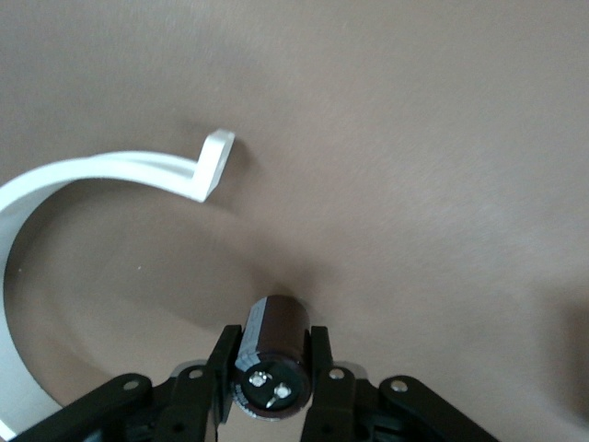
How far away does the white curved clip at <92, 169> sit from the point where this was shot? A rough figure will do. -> approximately 13 centimeters
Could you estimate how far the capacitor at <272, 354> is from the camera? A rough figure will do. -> approximately 12 centimeters
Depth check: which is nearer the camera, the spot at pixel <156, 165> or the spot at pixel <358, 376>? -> the spot at pixel <156, 165>
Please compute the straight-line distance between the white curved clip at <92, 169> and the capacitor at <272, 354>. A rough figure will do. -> approximately 10 centimeters
